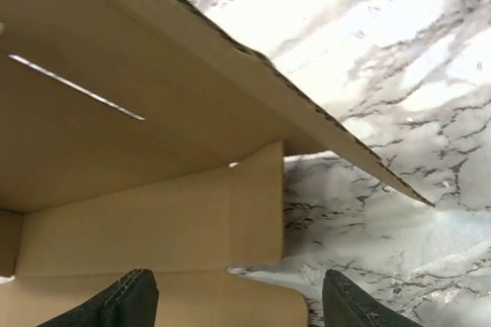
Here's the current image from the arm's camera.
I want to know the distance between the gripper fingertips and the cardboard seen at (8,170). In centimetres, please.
19.7 centimeters.

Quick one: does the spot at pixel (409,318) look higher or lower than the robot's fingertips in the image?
Lower.

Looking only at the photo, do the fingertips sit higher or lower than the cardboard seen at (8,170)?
Lower.

